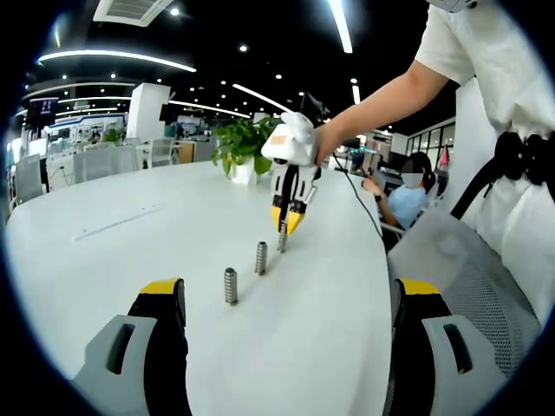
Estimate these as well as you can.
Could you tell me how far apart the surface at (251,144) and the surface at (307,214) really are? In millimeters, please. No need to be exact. 355
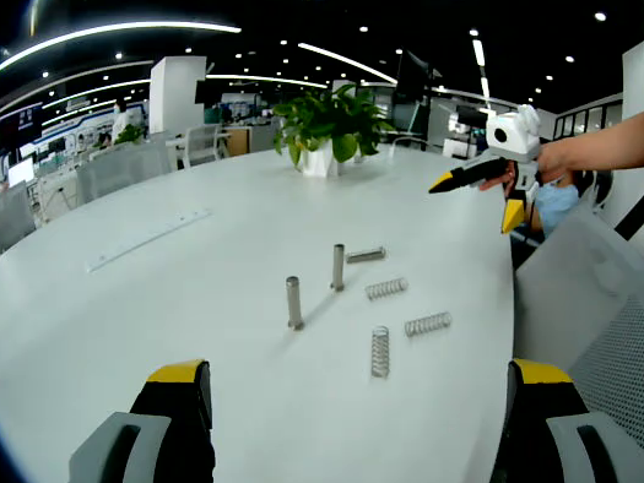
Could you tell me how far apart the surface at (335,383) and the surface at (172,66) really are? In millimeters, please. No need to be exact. 6394
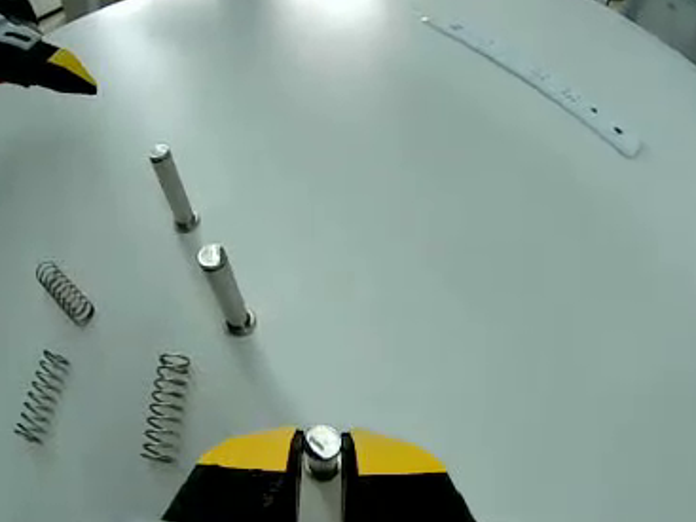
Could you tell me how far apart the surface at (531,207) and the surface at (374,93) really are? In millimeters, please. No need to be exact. 162
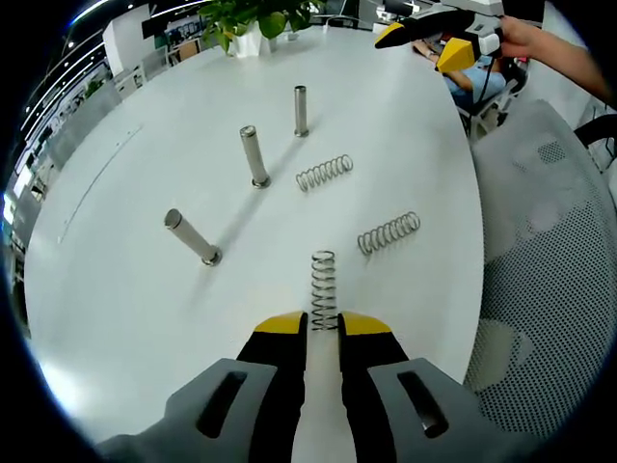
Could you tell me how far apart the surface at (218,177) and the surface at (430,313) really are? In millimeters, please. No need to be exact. 219
